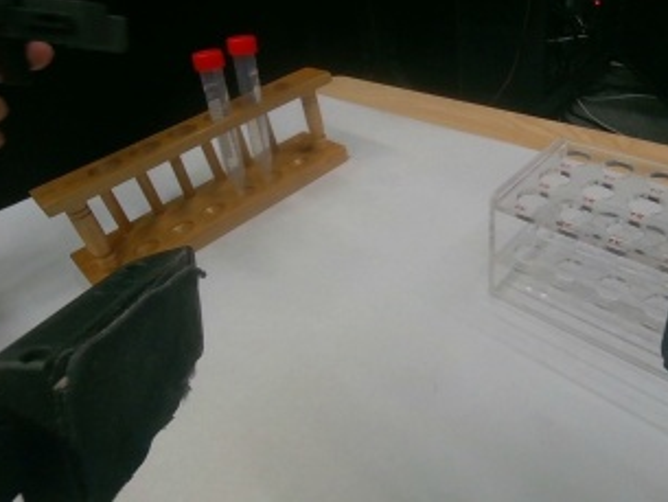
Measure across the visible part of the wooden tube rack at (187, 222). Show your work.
Actual span ≈ 21.8 cm
Edge pixels: (79, 234), (324, 125)
Apparent span = √((324 - 79)² + (234 - 125)²) = 268 px
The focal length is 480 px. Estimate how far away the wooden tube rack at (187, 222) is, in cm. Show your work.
Distance from the camera = focal length × actual span / apparent span = 480 × 21.8 / 268 = 39.0 cm
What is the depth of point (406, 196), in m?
0.396
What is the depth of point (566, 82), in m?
1.756
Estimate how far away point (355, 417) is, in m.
0.244
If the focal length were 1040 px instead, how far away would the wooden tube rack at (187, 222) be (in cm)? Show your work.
Distance from the camera = focal length × actual span / apparent span = 1040 × 21.8 / 268 = 84.6 cm
